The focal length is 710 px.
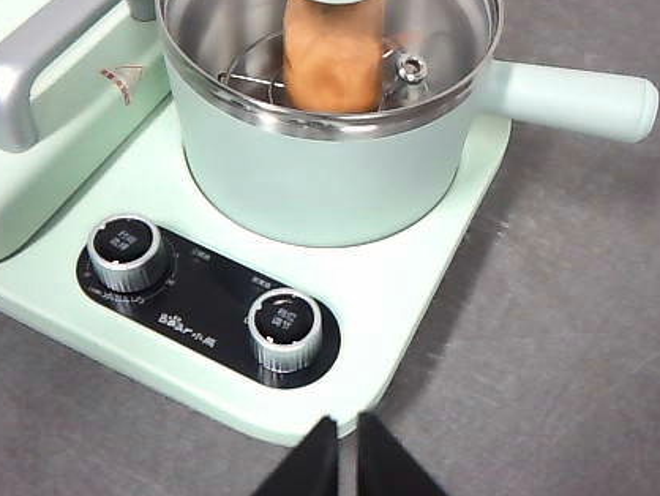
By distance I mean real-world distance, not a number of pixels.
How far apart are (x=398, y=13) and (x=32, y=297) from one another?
0.231 metres

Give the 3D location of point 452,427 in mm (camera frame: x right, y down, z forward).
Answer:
(64, 94, 368)

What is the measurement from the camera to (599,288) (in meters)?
0.421

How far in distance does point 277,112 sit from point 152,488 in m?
0.190

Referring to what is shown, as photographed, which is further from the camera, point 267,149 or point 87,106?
point 87,106

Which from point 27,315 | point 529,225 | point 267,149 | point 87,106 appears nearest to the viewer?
point 267,149

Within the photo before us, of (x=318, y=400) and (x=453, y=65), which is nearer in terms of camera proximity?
(x=318, y=400)

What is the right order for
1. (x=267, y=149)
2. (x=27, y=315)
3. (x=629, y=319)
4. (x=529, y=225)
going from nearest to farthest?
(x=267, y=149) < (x=27, y=315) < (x=629, y=319) < (x=529, y=225)

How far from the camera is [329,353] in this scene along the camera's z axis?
32.6 cm

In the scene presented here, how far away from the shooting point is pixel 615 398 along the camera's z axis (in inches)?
15.00

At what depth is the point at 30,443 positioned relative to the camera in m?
0.354

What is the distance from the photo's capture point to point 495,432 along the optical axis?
0.367 m

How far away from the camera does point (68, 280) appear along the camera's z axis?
34.3cm

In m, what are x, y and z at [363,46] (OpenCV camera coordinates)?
(0.016, -0.093, 0.332)

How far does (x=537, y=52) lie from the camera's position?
0.543 meters

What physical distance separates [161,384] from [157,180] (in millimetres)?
114

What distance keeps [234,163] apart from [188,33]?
0.069m

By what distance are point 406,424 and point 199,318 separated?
122 mm

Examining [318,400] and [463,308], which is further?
[463,308]

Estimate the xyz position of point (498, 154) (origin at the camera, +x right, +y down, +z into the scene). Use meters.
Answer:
(0.096, -0.054, 0.406)

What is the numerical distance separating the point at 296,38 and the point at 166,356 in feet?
0.522

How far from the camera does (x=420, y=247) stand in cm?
36.5

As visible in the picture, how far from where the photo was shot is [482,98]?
0.340m
